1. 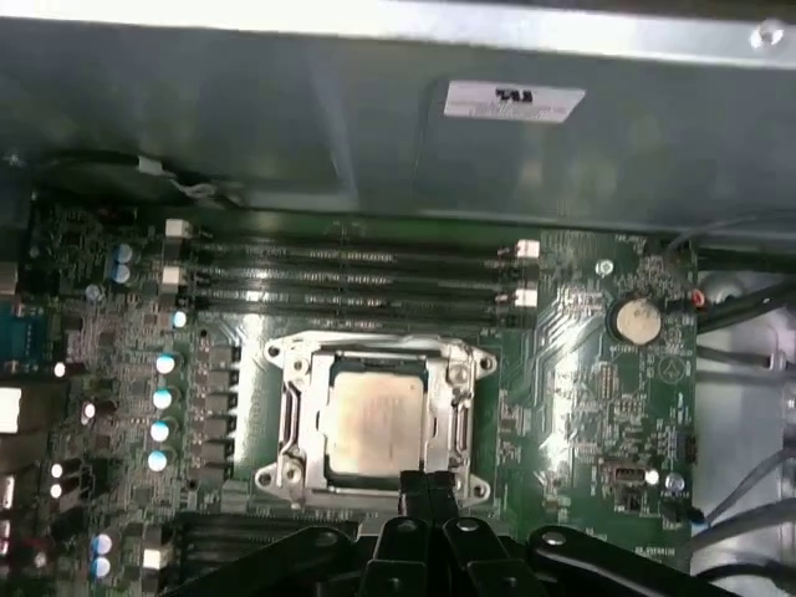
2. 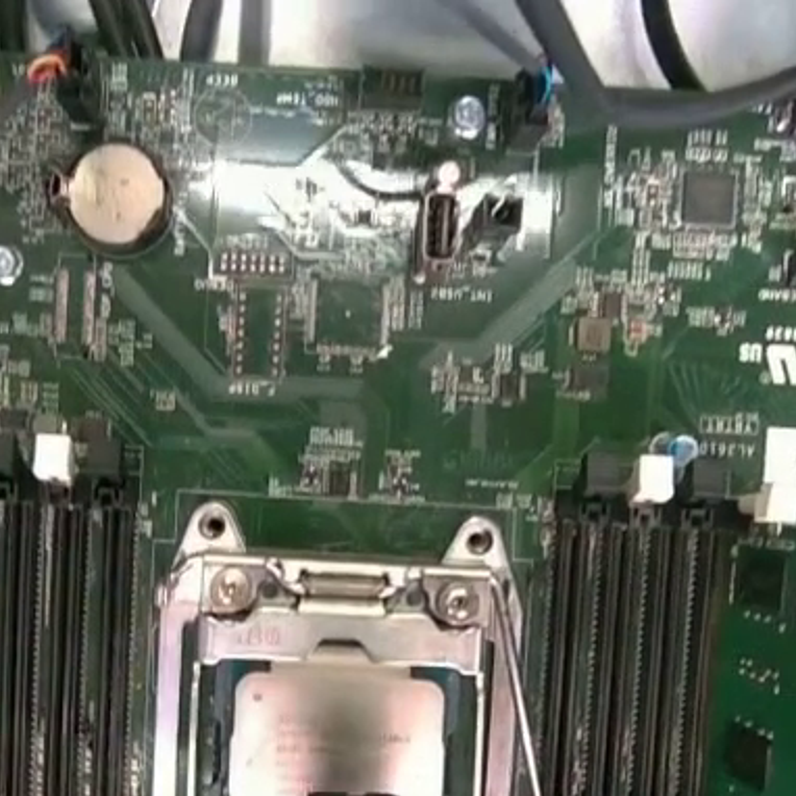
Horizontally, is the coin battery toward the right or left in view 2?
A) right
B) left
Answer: B
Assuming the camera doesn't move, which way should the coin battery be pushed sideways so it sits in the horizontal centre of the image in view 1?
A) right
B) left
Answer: B
